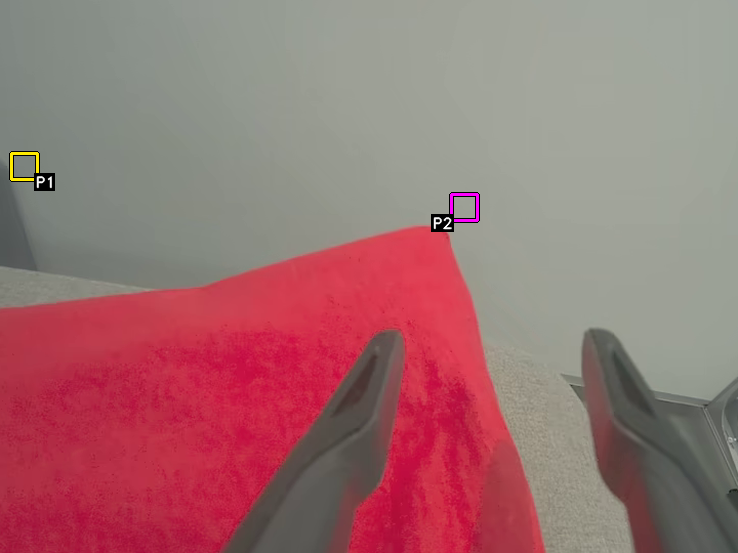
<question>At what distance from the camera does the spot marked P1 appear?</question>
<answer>55.4 cm</answer>
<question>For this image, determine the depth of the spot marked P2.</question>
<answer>52.4 cm</answer>
